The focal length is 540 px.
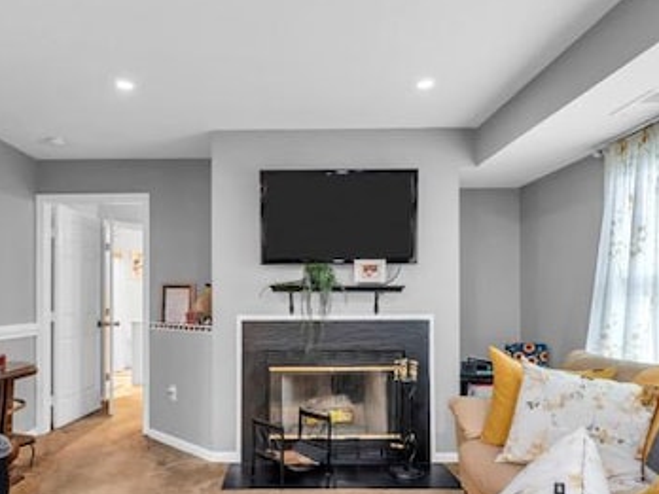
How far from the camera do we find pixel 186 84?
310cm

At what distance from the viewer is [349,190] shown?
3.88m

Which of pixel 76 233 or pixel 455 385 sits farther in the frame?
pixel 76 233

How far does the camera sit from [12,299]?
159 inches

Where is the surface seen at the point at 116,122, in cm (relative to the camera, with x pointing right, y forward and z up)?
(-147, 368, 85)

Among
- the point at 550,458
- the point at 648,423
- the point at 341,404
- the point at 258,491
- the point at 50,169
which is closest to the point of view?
the point at 550,458

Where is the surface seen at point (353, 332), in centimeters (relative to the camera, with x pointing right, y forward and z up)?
(16, 381, -62)

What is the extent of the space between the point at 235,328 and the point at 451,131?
2.11 meters

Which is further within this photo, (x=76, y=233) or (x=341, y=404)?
(x=76, y=233)

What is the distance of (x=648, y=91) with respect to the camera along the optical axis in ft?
9.09

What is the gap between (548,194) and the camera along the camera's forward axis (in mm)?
4569

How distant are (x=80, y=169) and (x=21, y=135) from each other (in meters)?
0.72

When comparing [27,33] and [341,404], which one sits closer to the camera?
[27,33]

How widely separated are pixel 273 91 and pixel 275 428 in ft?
6.89

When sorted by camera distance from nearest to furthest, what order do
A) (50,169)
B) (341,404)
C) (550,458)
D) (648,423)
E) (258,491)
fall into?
(550,458) → (648,423) → (258,491) → (341,404) → (50,169)

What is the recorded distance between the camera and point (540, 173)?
4.44m

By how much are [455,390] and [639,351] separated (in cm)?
115

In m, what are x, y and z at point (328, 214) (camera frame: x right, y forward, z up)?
(-0.02, 3.85, 0.21)

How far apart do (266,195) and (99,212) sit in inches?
97.6

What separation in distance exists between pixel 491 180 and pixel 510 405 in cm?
245

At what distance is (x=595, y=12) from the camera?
254cm

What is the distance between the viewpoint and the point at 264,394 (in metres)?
3.72

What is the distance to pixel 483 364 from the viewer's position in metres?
4.37
